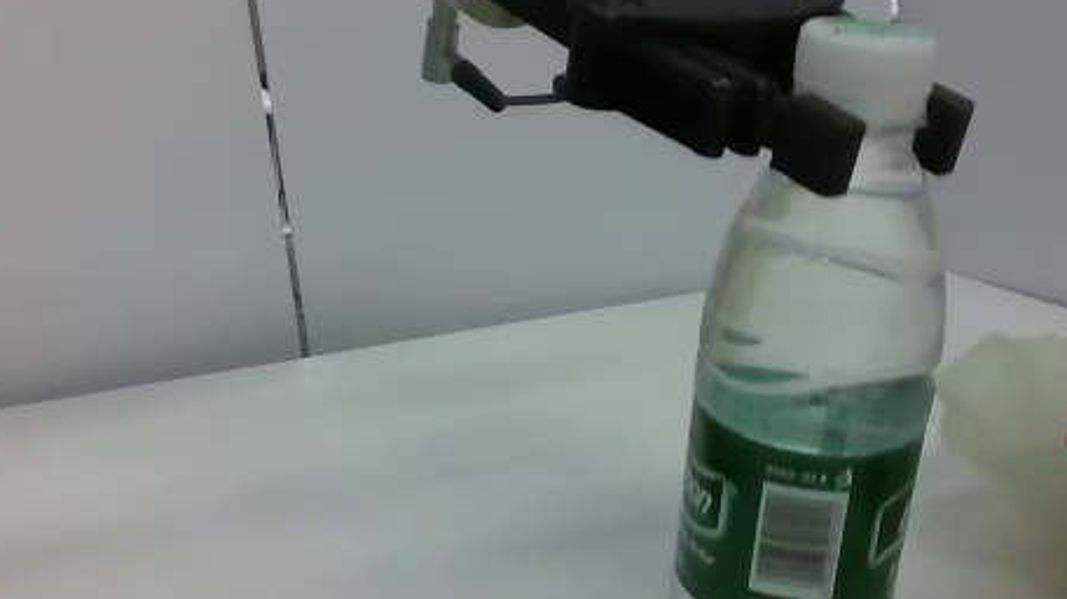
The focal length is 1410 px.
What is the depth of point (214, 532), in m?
0.590
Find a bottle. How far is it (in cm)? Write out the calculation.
Location: (824, 319)
Opposite edges: (698, 360), (930, 402)
Span in pixels = sqrt((930 - 698)**2 + (402 - 360)**2) = 236 px
Physical span ~ 5.9 cm
Distance = focal length * physical span / span in pixels = 1410 * 5.9 / 236 = 35.2 cm
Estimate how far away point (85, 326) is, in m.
0.837
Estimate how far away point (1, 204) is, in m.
0.807
